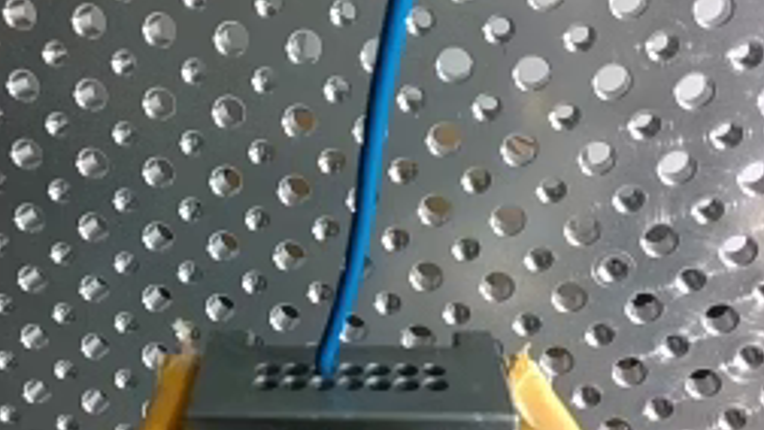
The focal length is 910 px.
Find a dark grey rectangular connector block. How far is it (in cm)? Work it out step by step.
Position in the image: (392, 422)
Edges: (189, 408), (513, 408)
Span in the image = 513 − 189 = 324 px
Physical span ≈ 4.1 cm
Distance = focal length × physical span ÷ span in the image = 910 × 4.1 ÷ 324 = 11.5 cm
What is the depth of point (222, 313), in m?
0.278
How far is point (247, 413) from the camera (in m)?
0.114
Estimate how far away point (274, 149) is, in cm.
25.5
